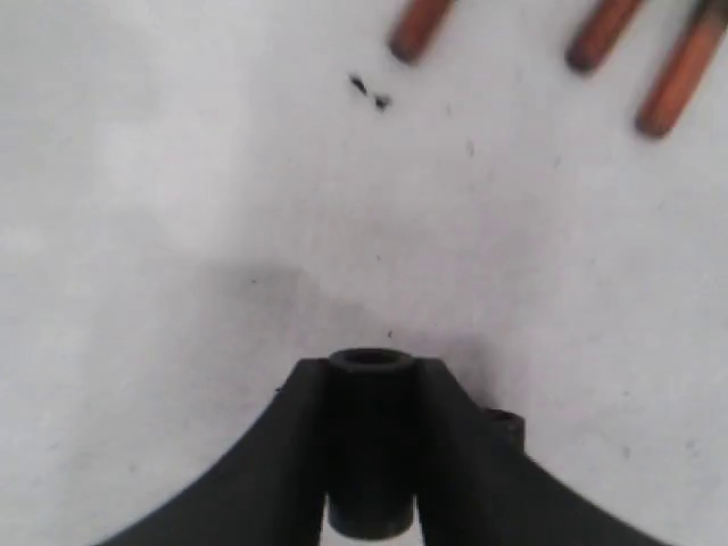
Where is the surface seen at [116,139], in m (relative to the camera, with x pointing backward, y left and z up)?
(-0.140, 0.062, 0.027)

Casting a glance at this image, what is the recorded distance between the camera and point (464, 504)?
2.71 inches

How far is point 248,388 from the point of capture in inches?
5.71

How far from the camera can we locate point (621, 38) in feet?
0.51

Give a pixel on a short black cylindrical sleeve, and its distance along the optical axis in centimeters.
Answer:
(370, 456), 10.5 centimeters

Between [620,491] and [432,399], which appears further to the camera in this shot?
[620,491]

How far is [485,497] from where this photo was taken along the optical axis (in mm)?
69

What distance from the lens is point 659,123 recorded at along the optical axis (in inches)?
5.93

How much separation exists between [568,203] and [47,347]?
140 millimetres

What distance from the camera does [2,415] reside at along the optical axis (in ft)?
0.45

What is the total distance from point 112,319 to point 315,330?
0.05 metres

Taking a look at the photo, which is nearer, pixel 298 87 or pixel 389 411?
pixel 389 411

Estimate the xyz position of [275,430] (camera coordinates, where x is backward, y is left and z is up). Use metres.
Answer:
(-0.086, 0.014, -0.028)

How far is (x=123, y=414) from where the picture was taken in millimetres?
141

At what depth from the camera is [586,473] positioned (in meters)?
0.16

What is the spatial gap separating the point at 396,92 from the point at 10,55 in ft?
0.31

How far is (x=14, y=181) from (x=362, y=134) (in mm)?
86
